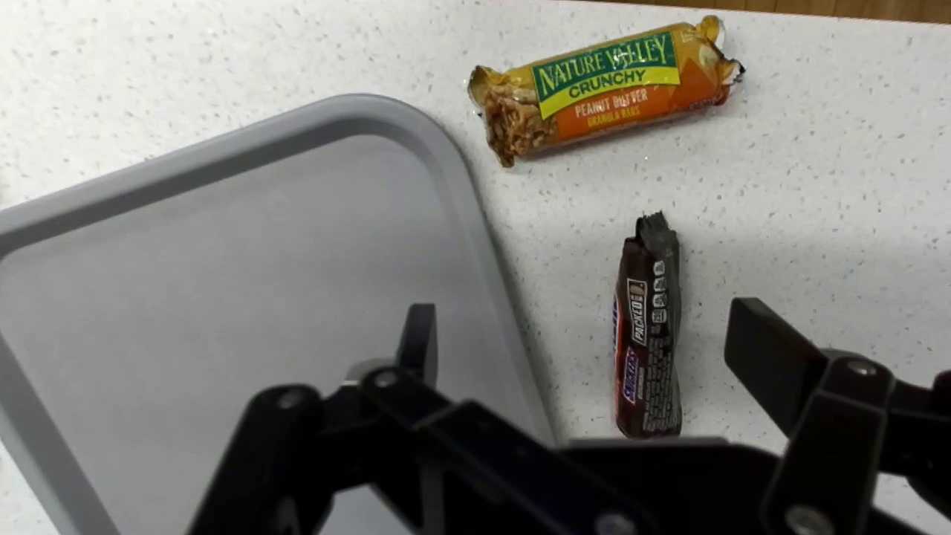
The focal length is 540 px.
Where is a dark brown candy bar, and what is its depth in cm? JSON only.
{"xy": [648, 414], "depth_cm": 29.8}
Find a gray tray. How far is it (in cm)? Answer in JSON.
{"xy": [216, 273], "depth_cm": 30.3}
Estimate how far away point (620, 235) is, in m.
0.300
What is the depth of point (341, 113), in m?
0.266
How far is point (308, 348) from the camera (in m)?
0.315
